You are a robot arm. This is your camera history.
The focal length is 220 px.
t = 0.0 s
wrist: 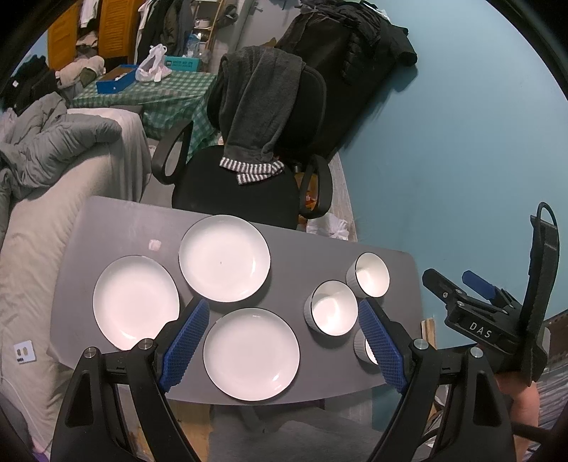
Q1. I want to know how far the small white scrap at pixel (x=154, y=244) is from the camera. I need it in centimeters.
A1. 37.8 centimeters.

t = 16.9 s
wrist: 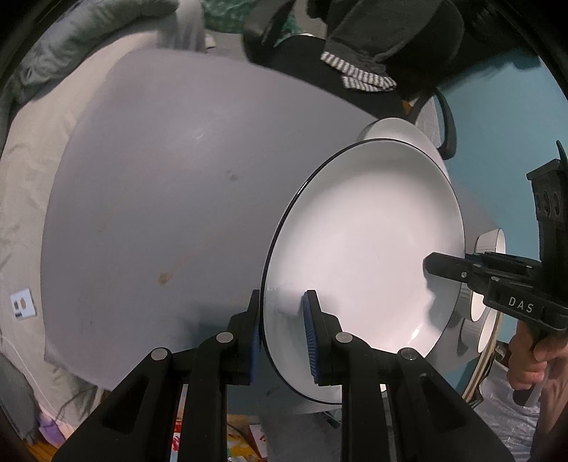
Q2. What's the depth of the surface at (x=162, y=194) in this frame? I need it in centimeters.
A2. Depth: 16.1 centimeters.

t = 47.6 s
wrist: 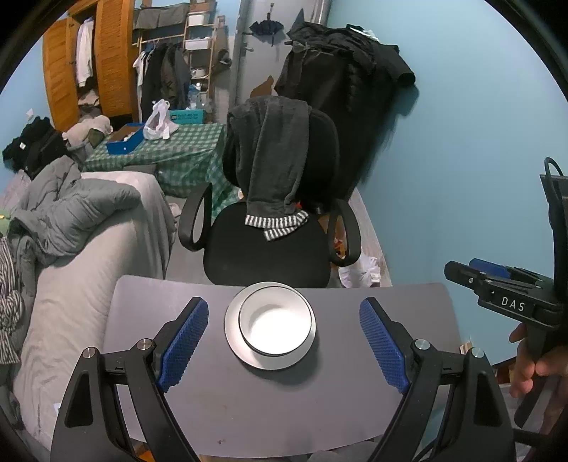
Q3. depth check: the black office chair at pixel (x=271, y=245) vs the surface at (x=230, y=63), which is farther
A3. The surface at (x=230, y=63) is deeper.

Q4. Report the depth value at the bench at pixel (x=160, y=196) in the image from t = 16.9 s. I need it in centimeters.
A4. Roughly 16.0 centimeters.

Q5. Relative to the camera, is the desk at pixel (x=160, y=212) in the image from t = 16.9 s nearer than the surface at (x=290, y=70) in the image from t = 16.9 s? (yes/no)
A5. yes

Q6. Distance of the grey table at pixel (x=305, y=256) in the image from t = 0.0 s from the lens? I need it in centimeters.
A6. It's about 48.8 centimeters away.

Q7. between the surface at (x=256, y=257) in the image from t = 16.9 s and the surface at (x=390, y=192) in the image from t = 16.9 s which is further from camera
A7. My answer is the surface at (x=256, y=257) in the image from t = 16.9 s.

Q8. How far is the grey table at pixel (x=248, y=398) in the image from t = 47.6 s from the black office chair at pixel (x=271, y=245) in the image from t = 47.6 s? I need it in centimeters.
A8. Roughly 55.8 centimeters.

